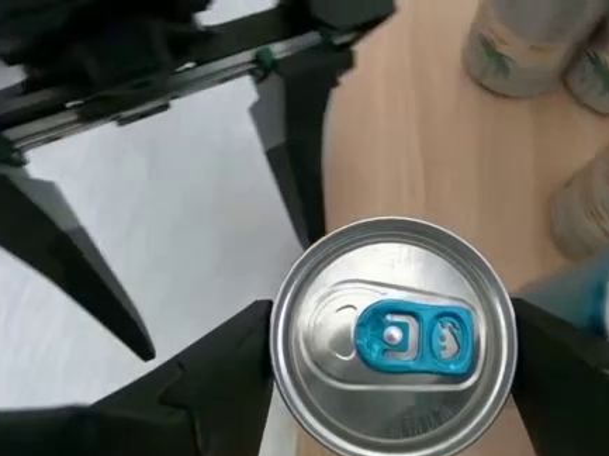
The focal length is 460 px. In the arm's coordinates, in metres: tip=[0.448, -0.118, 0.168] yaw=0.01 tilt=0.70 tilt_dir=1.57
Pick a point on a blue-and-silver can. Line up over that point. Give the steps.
Blue-and-silver can: pixel (393, 342)
Where the gripper would land: (389, 331)
Gap right in the picture ≈ -0.001 m
Gap up in the picture ≈ -0.005 m
Picture right, in the arm's axes = (cos(yaw), sin(yaw)) = (cos(0.01), sin(0.01)) = (1.000, 0.010)
Picture up, in the arm's axes = (-sin(yaw), cos(yaw)) = (-0.010, 1.000)
Move = gap right × picture right + gap up × picture up = -0.001 × (1.000, 0.010) + (-0.005) × (-0.010, 1.000) = (-0.001, -0.005) m
Goal = tip + move = (0.448, -0.118) + (-0.001, -0.005) = (0.447, -0.123) m
Length of the move = √((-0.001)² + (-0.005)²) = 0.005 m
Lined up before moving (within 0.02 m)? 0.005 < 0.02, so yes
